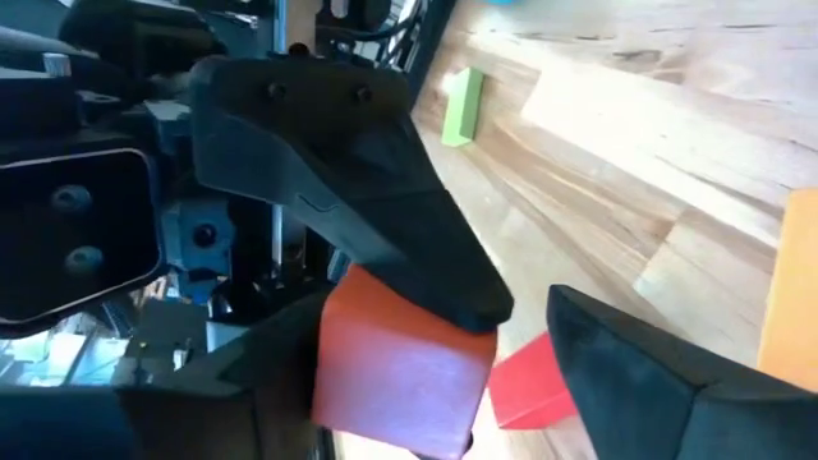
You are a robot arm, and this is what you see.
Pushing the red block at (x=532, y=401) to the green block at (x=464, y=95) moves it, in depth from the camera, farther
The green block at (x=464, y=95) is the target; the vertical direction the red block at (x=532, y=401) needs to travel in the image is up.
